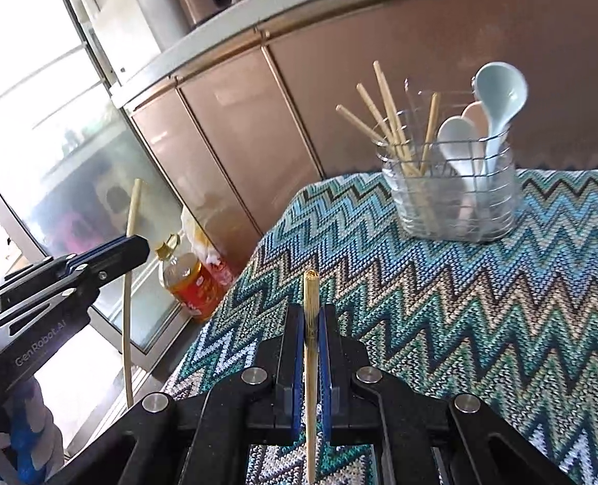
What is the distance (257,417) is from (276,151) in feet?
1.856

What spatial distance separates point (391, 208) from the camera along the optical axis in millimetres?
420

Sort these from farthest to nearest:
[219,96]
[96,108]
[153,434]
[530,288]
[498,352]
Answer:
[96,108], [219,96], [530,288], [498,352], [153,434]

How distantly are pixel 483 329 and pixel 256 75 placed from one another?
0.494 metres

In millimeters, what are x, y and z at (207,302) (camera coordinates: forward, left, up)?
(1019, 304, -200)

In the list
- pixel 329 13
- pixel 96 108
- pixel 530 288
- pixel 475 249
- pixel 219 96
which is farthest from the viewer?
pixel 96 108

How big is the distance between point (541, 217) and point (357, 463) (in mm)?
321

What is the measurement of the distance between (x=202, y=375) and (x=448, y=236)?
322 millimetres

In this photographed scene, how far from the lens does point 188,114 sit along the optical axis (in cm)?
63.2

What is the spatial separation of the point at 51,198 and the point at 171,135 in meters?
0.509

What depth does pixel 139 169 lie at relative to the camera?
1042 millimetres

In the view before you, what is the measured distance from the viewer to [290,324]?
108 millimetres

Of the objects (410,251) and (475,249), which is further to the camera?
(410,251)

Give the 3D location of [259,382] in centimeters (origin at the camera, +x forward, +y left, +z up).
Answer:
(7.9, 1.1, -3.7)

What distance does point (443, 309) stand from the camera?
10.92 inches

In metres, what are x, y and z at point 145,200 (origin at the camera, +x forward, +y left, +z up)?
(1.088, 0.577, 0.154)

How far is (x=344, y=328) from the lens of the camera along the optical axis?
0.312m

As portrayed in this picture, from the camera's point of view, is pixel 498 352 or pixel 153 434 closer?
pixel 153 434

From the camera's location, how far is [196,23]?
49.2 centimetres

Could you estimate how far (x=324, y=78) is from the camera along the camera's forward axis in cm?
42.9

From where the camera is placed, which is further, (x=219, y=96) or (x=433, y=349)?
(x=219, y=96)

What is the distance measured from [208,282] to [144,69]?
2.237 ft

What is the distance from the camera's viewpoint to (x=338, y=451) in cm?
21.8
